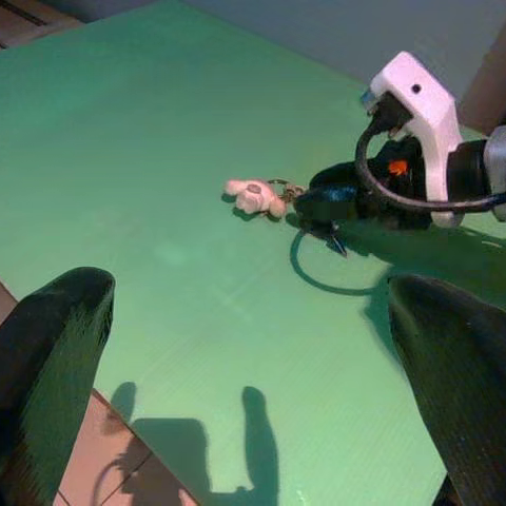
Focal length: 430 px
<question>What's the actual width across the pink rubbery charm at pixel [255, 195]?</question>
<answer>About 2.9 centimetres</answer>
<question>What's the physical length of the pink rubbery charm at pixel [255, 195]?</question>
<answer>About 4.9 centimetres</answer>
